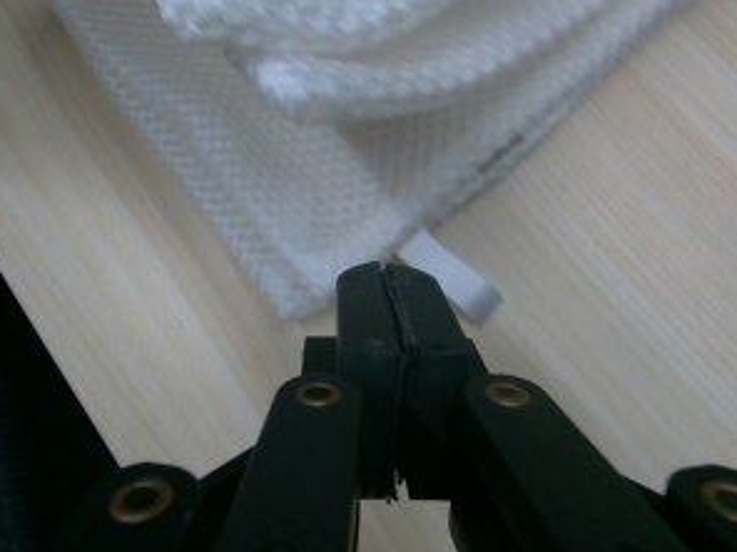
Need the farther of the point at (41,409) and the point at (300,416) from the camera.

The point at (41,409)

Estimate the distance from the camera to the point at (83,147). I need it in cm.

16.7cm

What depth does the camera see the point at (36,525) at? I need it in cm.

15.4cm

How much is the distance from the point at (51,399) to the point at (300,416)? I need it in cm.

14.0cm

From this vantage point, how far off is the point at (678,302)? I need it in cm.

15.2cm

